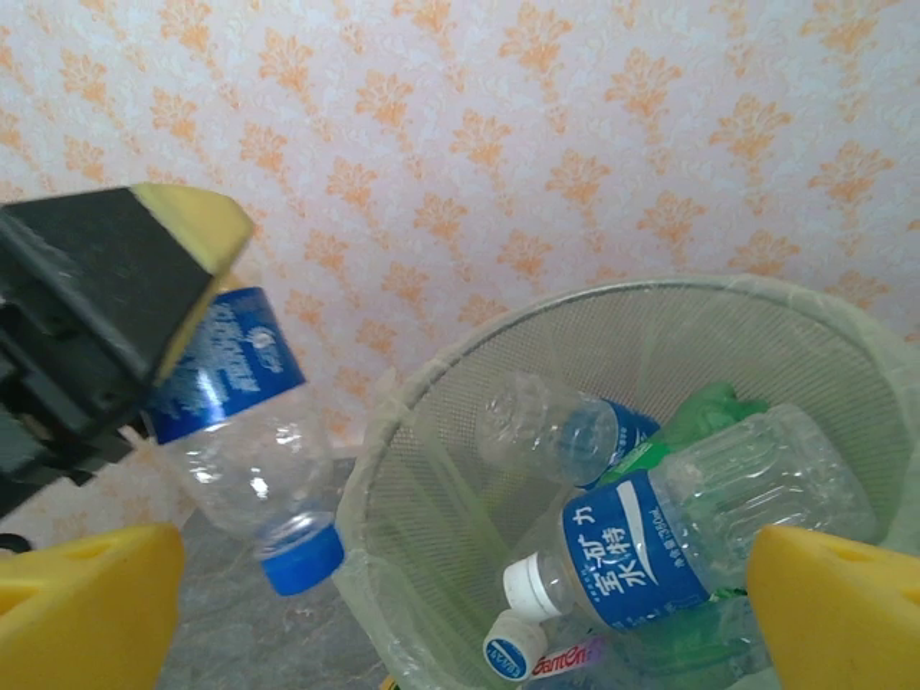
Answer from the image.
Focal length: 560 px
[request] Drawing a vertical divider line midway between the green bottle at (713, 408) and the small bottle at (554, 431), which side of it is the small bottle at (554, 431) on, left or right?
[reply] Left.
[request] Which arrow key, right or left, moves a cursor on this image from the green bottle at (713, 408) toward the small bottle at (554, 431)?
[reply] Left.
